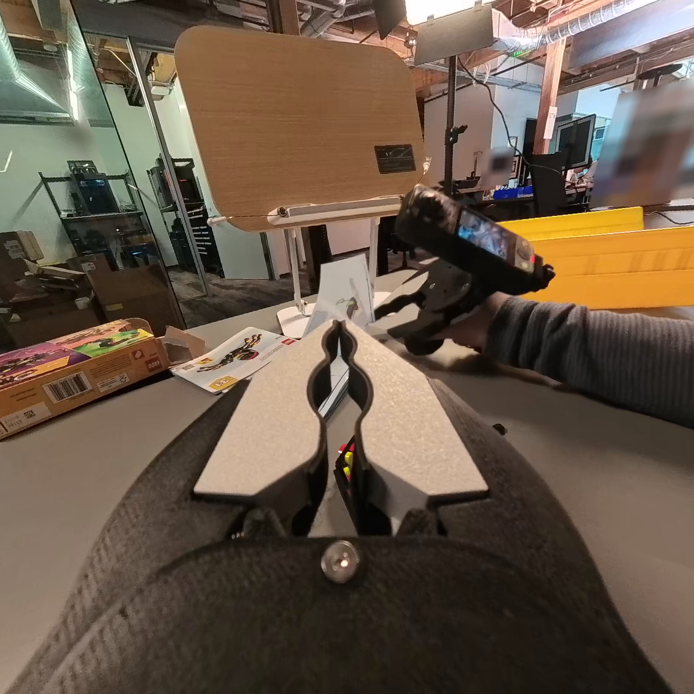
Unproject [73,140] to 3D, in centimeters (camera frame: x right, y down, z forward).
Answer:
(-344.6, -258.5, 385.9)

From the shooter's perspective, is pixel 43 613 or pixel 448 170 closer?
pixel 43 613

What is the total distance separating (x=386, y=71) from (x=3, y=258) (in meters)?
3.870

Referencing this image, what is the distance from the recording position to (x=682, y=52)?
15.623ft

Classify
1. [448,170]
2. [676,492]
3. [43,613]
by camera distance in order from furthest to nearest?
[448,170] > [676,492] > [43,613]

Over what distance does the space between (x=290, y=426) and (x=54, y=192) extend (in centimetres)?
558.0

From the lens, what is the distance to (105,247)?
128.30 inches

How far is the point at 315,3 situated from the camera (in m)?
2.745

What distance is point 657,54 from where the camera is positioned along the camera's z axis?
16.172ft

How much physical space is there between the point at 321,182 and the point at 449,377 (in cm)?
32.3

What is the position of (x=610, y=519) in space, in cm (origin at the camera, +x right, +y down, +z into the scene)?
(14.2, 9.3, 16.4)

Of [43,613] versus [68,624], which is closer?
[68,624]

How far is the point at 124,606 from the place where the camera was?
4.5 centimetres

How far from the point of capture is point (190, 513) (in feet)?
0.195

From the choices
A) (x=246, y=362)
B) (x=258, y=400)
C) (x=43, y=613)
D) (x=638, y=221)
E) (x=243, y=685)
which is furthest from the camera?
(x=638, y=221)

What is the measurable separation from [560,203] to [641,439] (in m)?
2.447

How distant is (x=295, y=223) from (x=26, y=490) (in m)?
0.378

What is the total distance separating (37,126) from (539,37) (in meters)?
6.874

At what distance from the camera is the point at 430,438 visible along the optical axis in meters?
0.076

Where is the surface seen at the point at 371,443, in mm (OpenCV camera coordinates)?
(6, 24, 75)

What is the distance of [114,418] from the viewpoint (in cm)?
29.5

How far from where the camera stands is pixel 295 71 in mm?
414

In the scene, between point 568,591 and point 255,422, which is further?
point 255,422
